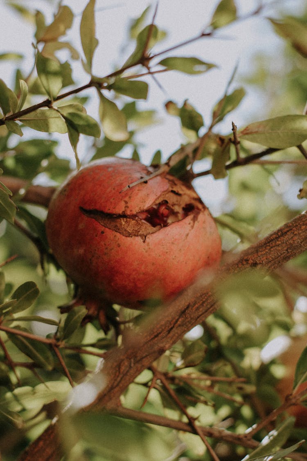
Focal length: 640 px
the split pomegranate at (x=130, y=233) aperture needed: 9 cm
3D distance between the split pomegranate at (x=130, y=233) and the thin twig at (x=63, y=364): 7 cm
